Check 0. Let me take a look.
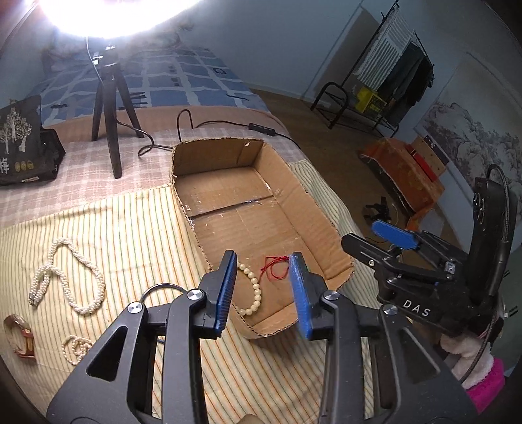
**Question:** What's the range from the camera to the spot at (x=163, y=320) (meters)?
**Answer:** 0.060 meters.

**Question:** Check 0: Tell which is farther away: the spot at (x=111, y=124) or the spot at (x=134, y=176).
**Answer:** The spot at (x=134, y=176).

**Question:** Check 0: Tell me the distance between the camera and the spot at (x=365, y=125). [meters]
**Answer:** 2.362 meters.

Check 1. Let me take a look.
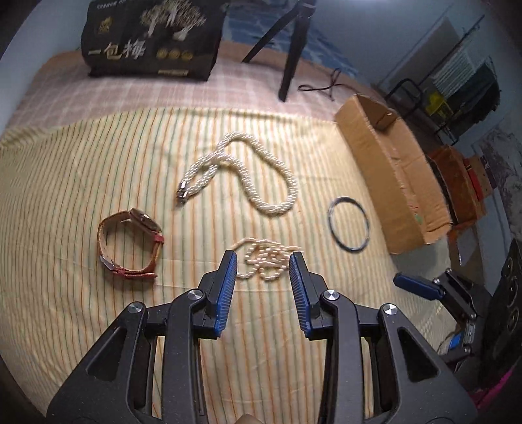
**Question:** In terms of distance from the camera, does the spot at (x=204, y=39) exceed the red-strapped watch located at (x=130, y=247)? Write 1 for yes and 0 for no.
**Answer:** 1

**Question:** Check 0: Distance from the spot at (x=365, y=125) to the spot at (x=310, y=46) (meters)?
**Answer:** 1.439 meters.

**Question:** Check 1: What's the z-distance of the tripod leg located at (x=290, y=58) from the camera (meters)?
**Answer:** 0.255 meters.

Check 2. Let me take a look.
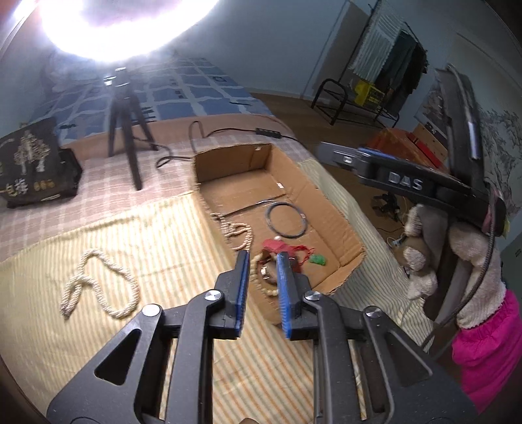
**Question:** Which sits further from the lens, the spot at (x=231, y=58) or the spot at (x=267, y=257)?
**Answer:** The spot at (x=231, y=58).

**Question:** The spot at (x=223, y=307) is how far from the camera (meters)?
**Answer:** 0.075 meters.

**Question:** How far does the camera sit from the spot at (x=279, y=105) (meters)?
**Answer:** 1.597 meters.

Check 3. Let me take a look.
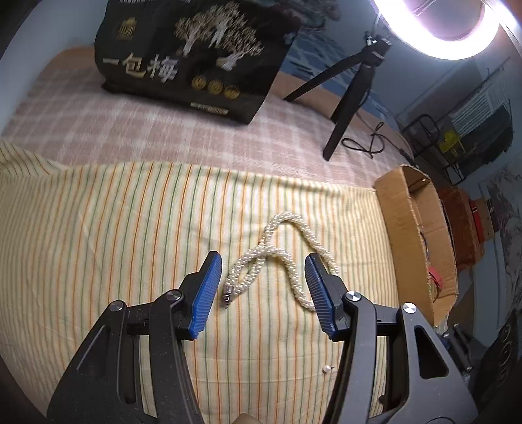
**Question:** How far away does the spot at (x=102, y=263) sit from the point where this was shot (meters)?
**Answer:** 0.120 meters.

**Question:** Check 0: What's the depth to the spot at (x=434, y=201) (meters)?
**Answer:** 1.049 meters.

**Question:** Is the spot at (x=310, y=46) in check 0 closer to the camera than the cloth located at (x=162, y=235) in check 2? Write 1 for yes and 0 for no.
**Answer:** 0

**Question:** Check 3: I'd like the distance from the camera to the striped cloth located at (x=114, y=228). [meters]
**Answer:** 0.135 meters.

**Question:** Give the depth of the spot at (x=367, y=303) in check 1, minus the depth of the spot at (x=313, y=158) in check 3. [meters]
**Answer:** -0.068 meters.

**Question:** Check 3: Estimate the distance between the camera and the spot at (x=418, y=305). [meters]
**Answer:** 0.190 meters.

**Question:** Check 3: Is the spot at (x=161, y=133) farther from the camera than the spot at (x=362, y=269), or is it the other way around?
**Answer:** The spot at (x=362, y=269).

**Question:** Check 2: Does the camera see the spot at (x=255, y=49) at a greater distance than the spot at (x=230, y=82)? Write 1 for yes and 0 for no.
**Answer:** 1

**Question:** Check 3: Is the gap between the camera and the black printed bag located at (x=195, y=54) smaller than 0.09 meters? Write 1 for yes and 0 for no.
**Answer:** 0

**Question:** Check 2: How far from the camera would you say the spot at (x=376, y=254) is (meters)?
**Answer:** 0.347 meters.

